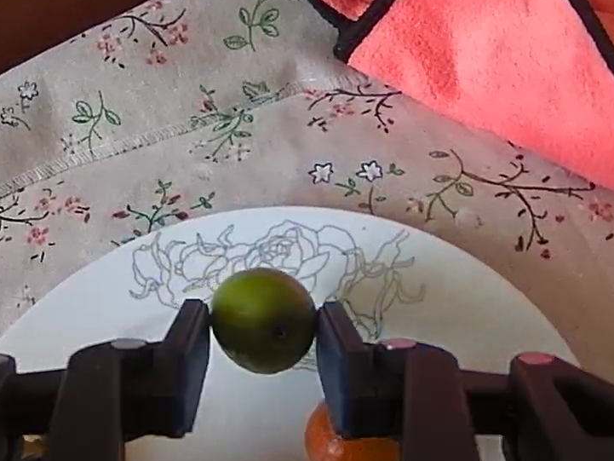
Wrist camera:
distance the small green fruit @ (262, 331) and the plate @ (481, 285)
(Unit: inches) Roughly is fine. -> 3 inches.
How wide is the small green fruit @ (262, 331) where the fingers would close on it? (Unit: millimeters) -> 24 millimeters.
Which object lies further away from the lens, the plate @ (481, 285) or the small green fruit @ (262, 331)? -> The plate.
